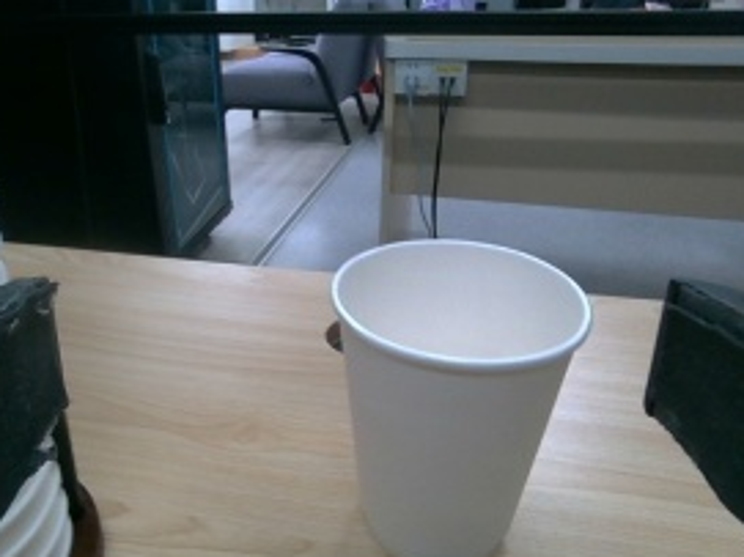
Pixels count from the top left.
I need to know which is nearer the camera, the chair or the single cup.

The single cup.

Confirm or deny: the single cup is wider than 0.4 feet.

No.

